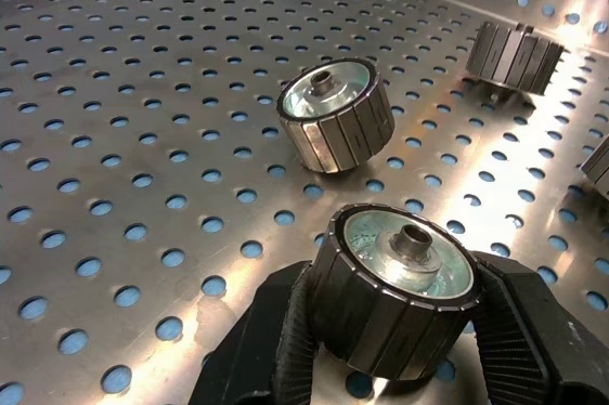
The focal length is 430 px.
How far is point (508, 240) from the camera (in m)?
0.143
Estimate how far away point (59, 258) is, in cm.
11.6
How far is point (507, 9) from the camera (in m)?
0.270
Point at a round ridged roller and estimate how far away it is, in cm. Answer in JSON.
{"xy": [396, 284], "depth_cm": 8.3}
